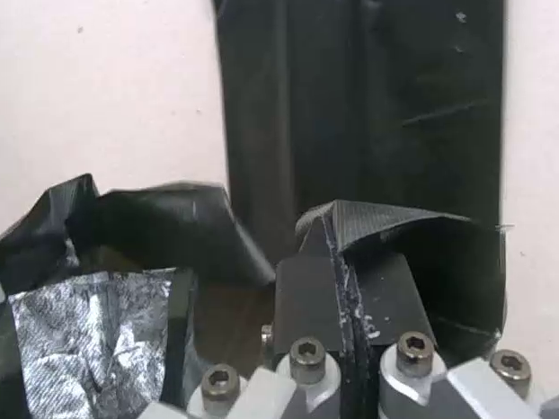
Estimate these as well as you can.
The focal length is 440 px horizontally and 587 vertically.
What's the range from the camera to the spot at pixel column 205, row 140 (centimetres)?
The camera is 56.4 centimetres from the spot at pixel column 205, row 140.
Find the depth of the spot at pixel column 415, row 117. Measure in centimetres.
Close to 41.5 centimetres.
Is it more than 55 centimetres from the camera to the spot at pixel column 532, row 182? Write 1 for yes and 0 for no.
0
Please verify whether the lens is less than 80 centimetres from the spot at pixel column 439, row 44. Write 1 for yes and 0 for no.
1
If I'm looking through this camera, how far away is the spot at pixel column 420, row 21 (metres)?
Approximately 0.399 metres.
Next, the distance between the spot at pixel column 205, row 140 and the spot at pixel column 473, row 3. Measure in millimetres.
Roughly 328 millimetres in a straight line.
